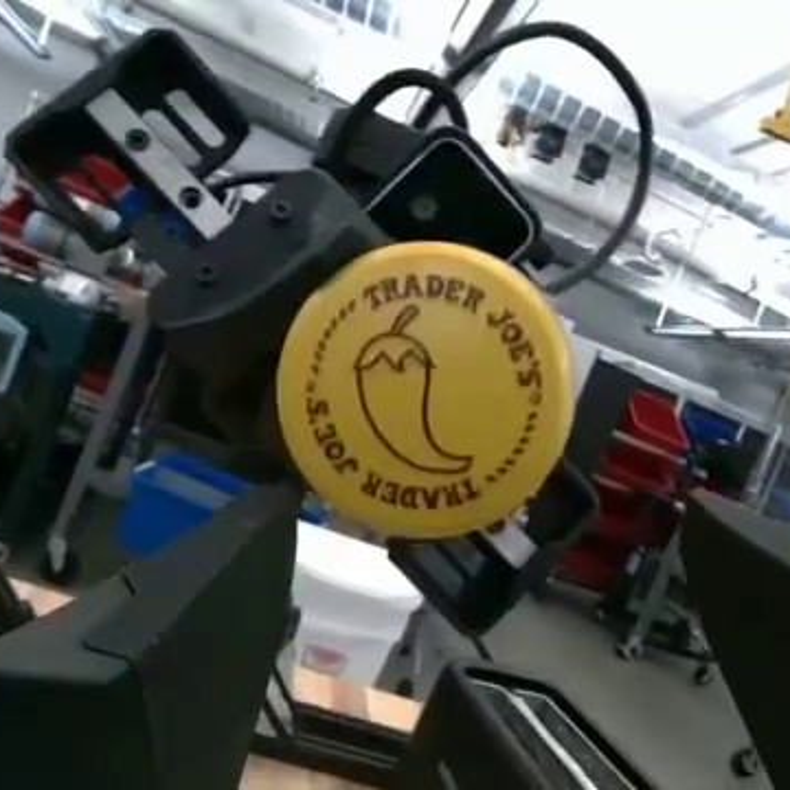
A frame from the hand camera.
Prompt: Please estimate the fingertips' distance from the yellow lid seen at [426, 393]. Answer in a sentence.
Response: The yellow lid seen at [426, 393] is located 2.3 centimeters from the end effector's fingertips.

